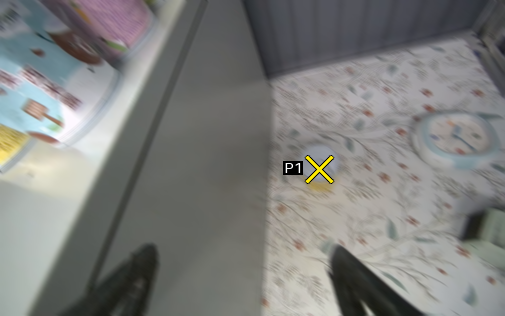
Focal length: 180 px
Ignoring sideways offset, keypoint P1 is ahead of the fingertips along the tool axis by 230 millimetres.
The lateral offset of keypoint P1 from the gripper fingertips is 150 millimetres to the right.
